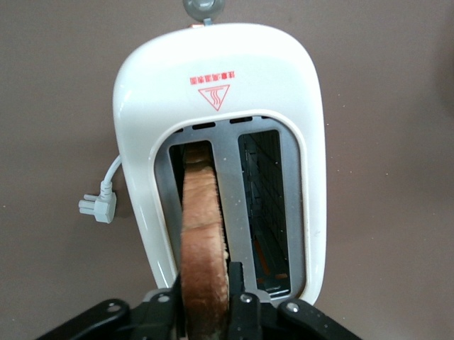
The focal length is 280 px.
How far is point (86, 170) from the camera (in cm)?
31.9
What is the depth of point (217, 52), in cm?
14.4
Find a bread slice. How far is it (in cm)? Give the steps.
Position in the image: (203, 254)
Endpoints: (181, 241), (223, 240)
Apparent span = √((223 − 181)² + (241 − 240)²) = 42 px
Actual span ≈ 1.9 cm
Distance from the camera = focal length × actual span / apparent span = 280 × 1.9 / 42 = 12.7 cm
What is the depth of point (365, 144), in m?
0.350
